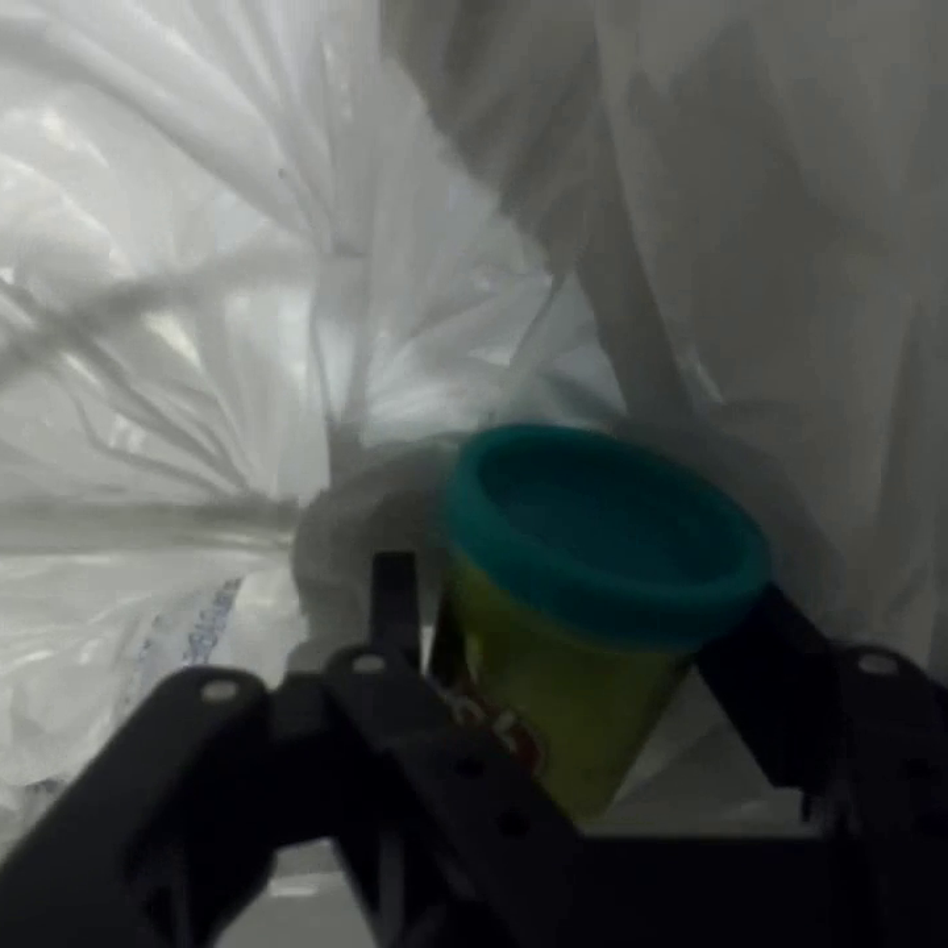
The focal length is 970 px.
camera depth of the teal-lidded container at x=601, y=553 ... 5.9 in.
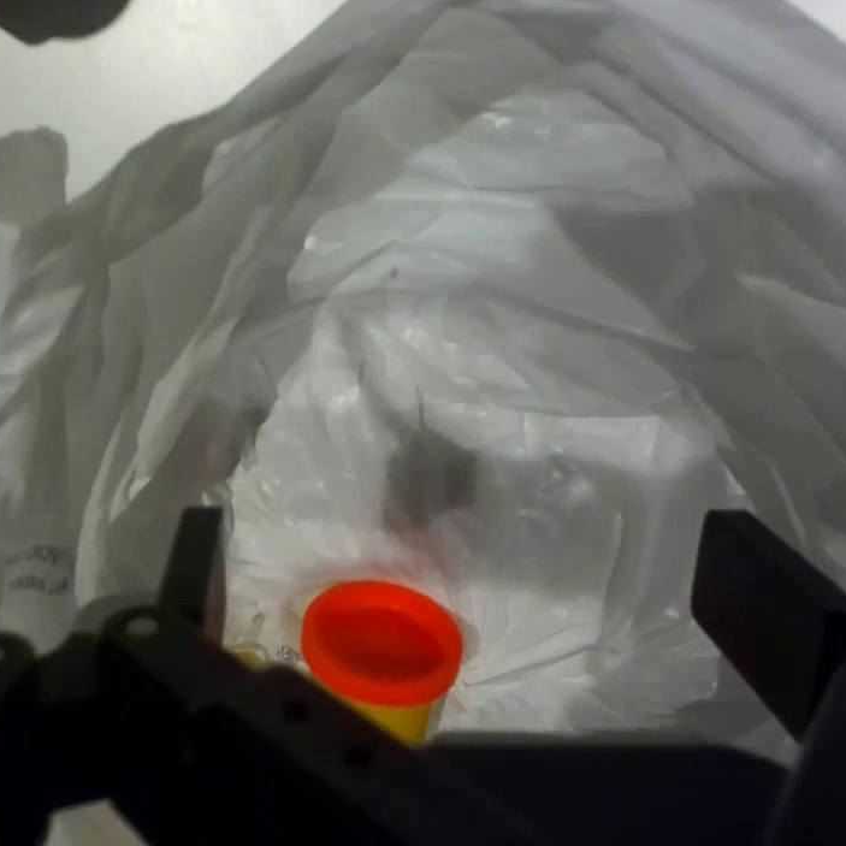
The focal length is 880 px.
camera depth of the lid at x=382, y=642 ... 11.1 in.
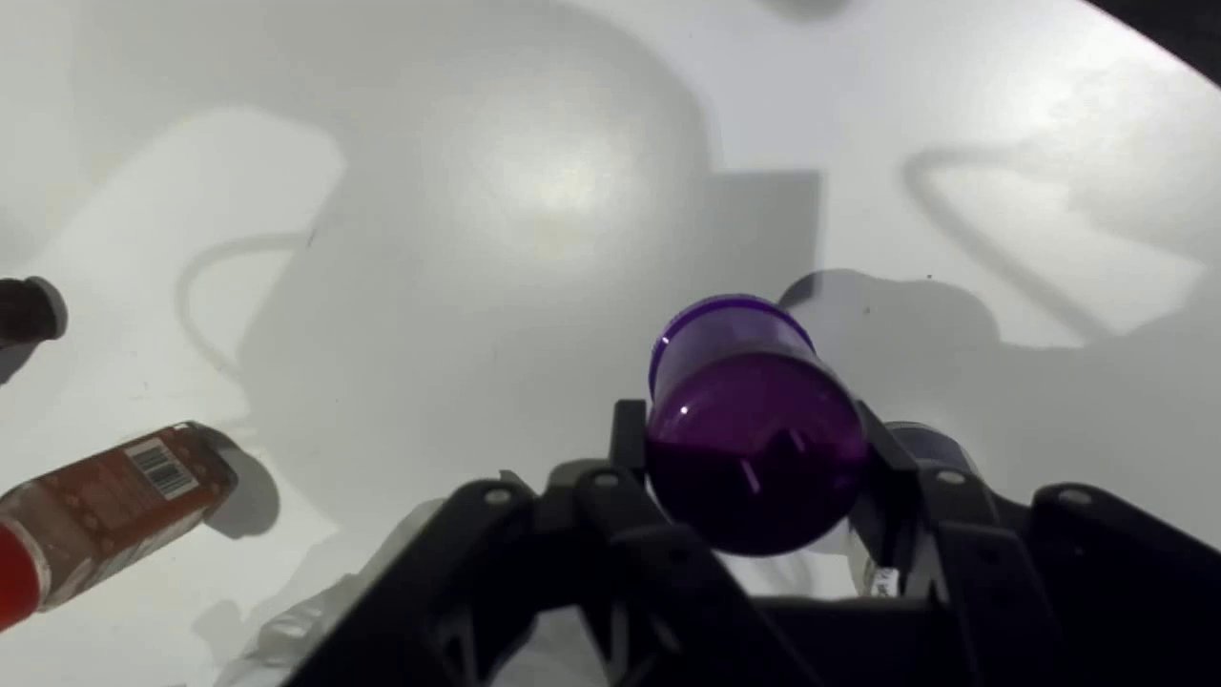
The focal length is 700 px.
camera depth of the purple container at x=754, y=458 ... 5.4 in.
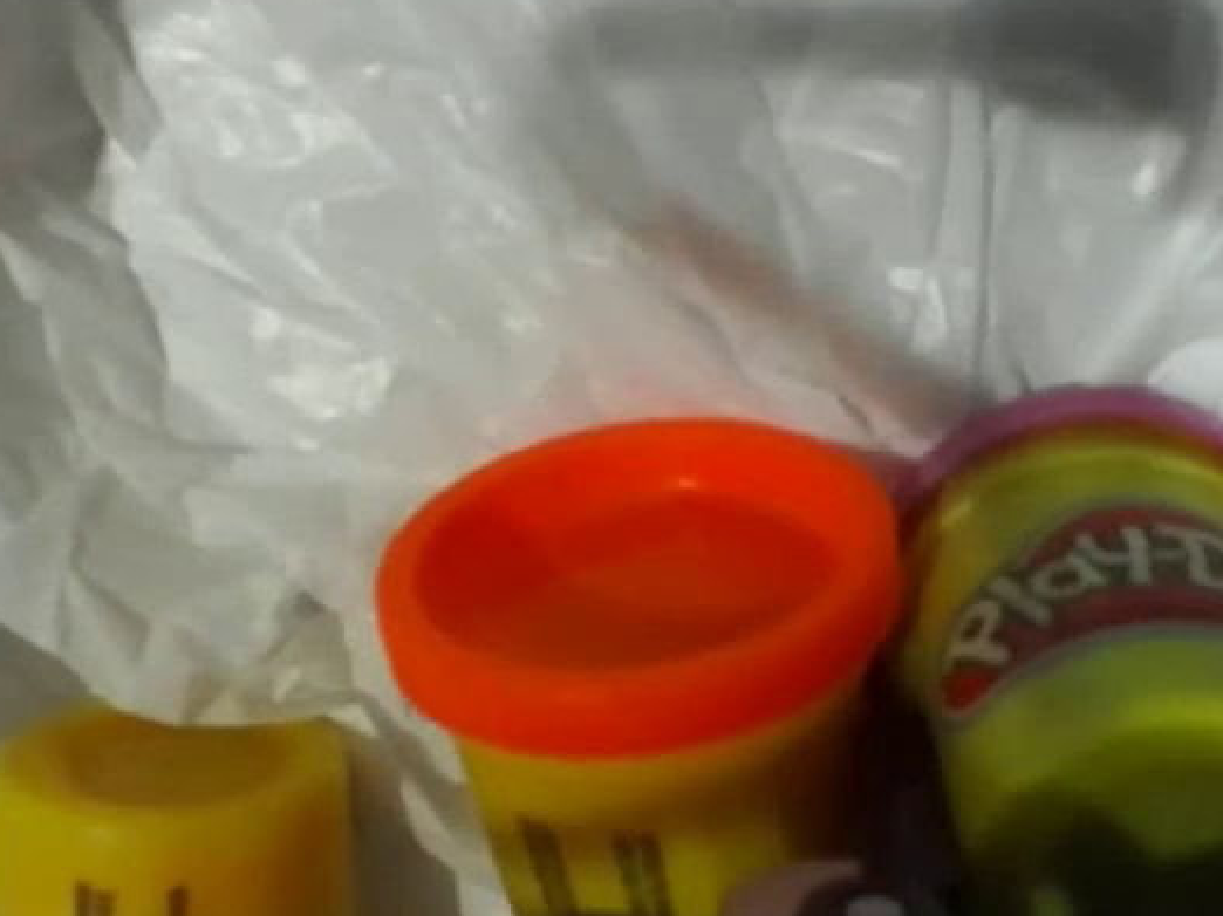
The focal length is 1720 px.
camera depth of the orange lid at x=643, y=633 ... 6.4 in.
